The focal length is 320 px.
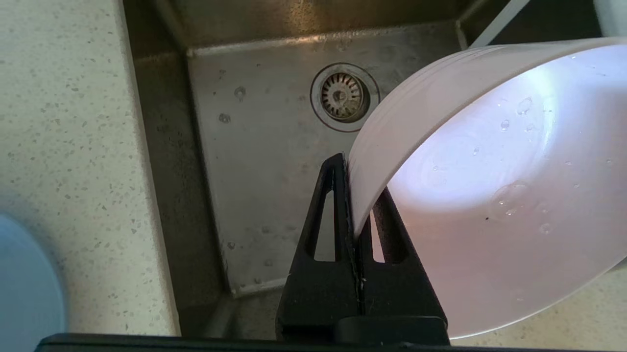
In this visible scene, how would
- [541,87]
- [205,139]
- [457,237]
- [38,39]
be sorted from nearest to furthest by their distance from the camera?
[541,87] → [457,237] → [38,39] → [205,139]

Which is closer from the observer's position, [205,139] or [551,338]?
[551,338]

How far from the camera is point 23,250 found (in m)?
0.223

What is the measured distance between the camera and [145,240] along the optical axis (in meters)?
0.251

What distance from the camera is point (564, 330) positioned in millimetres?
315

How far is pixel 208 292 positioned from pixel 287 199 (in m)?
0.176

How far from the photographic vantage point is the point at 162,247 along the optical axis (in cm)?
26.1

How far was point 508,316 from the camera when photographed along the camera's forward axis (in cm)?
15.3

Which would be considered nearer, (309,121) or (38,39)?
(38,39)

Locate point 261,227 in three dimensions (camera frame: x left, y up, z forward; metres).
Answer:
(0.078, -0.071, 0.477)

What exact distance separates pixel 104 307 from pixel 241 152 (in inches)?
11.32

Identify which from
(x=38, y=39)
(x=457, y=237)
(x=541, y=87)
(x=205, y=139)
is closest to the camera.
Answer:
(x=541, y=87)

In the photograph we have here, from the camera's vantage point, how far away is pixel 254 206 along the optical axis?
47.9cm

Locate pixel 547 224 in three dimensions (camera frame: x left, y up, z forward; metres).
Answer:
(-0.117, -0.022, 0.157)

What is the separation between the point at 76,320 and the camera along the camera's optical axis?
0.233m

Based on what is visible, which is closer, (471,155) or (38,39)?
(471,155)

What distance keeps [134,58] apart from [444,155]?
273 mm

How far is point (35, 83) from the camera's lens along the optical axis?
25.0 cm

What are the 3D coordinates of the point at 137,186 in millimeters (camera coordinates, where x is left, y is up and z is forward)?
(142, -5, 255)

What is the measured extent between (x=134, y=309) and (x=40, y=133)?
0.156 meters

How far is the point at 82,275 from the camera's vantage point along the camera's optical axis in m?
0.238

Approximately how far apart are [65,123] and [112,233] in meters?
0.096

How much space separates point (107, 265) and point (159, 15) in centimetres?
30.6
